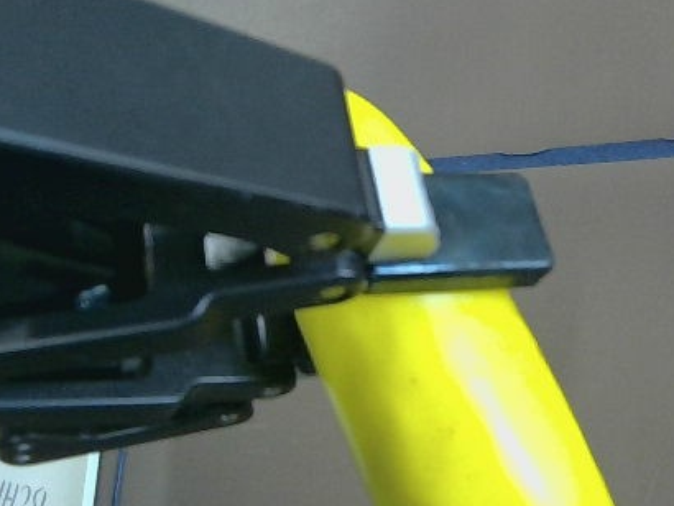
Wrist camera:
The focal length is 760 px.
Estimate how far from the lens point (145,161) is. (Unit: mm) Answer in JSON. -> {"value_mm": 98}
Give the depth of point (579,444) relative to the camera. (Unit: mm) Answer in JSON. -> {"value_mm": 144}
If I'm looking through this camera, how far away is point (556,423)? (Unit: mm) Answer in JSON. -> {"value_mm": 143}
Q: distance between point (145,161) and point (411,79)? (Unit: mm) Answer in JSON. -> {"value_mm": 384}
